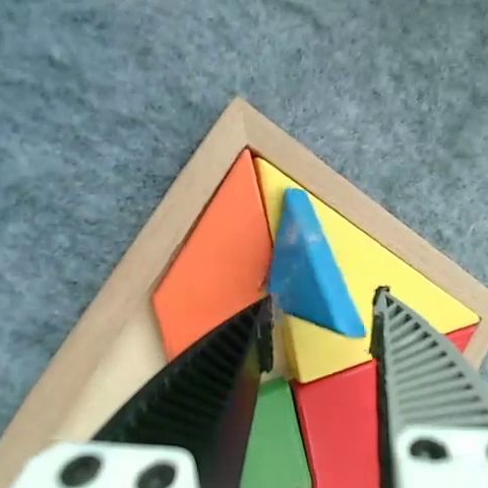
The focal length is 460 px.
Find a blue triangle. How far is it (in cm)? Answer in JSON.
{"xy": [307, 266], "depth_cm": 11.6}
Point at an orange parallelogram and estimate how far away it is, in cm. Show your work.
Position in the image: (211, 259)
Endpoints: (168, 358), (263, 204)
Span in pixels = sqrt((263 - 168)^2 + (358 - 204)^2) = 181 px
True span: about 5.0 cm
Distance = focal length * true span / span in pixels = 460 * 5.0 / 181 = 12.7 cm
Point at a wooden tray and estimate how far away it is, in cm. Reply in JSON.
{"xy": [116, 289], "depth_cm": 11.9}
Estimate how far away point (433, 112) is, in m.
0.158
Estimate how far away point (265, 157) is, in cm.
13.0
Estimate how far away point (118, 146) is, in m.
0.124
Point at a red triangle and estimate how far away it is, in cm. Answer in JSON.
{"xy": [340, 423], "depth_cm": 14.1}
